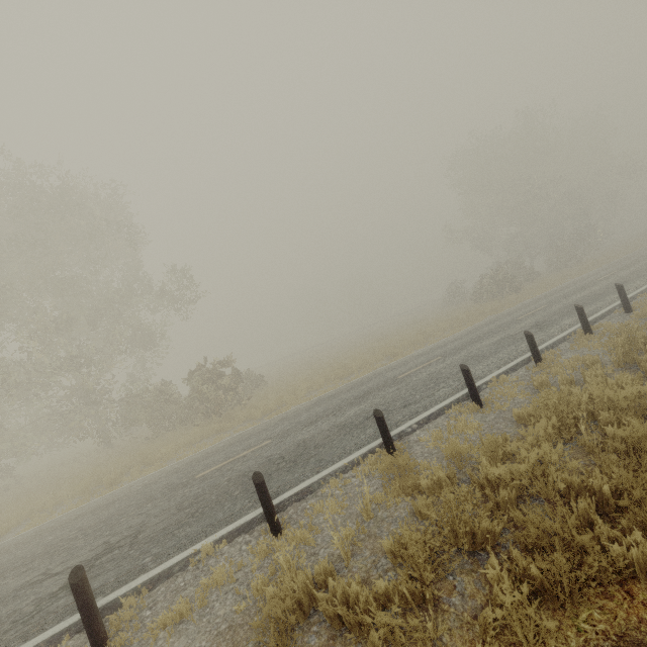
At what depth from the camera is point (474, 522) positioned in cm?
373

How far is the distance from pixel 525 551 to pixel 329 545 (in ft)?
8.22

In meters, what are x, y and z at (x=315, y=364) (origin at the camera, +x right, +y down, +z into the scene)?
(-0.61, 3.29, 26.02)

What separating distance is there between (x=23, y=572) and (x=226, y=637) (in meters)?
6.20

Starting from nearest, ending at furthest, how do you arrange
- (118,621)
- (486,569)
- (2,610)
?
1. (486,569)
2. (118,621)
3. (2,610)

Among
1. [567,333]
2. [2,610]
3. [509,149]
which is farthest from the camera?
[509,149]

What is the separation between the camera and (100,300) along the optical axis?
1928cm

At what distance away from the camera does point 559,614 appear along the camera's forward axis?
2.94m

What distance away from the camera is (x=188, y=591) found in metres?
4.75

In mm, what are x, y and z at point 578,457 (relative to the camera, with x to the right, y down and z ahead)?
(3696, 1939, 4684)

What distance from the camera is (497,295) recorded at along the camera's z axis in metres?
28.8

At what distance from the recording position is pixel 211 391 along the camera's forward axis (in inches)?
709

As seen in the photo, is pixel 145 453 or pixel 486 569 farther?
pixel 145 453

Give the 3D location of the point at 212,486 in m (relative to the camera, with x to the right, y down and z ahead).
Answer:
(-2.68, 3.95, 7.82)

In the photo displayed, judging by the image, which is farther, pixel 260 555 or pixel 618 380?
pixel 618 380

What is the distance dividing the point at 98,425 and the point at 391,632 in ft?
63.4

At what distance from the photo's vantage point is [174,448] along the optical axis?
14336mm

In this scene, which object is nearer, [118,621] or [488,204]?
[118,621]

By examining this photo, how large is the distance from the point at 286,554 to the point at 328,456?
9.40 feet

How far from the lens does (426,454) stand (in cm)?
627

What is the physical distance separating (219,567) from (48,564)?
4.76m

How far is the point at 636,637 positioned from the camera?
259 centimetres

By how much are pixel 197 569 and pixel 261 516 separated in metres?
1.23
